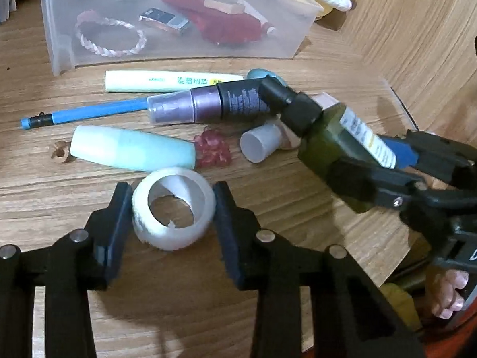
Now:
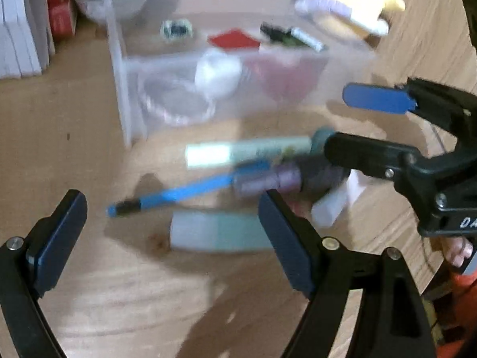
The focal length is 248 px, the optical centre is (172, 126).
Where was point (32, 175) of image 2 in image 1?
out of view
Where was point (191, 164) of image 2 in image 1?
[109, 87]
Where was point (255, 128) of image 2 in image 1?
[187, 67]
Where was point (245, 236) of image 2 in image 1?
[147, 151]
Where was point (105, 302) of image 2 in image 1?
[0, 212]
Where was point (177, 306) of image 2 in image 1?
[69, 225]
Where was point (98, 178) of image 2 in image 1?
[23, 99]
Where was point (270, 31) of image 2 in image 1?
out of view
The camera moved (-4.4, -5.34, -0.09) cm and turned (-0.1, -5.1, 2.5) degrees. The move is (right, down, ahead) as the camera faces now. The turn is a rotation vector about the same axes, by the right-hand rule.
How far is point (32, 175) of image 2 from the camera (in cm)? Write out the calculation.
Same point in image 1: out of view, so can't triangulate
Estimated depth ≈ 16.7 cm
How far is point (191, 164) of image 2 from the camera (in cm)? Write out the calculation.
Same point in image 1: (109, 87)
Lens distortion: small
With the camera's turn undone = (109, 87) rotated by (0.1, 5.1, -2.5) degrees = (130, 90)
Disparity in y = 90 - 164 = -74 px
Pixels from centre = 90 - 126 = -36 px
Depth = (focal length · move down - pixels from centre · move ahead) / disparity = (248 · (-5.34) - (-36) · (-0.09)) / (-74) = (-1324.32 - 3.24) / (-74) = -1327.56 / (-74) = 17.9 cm
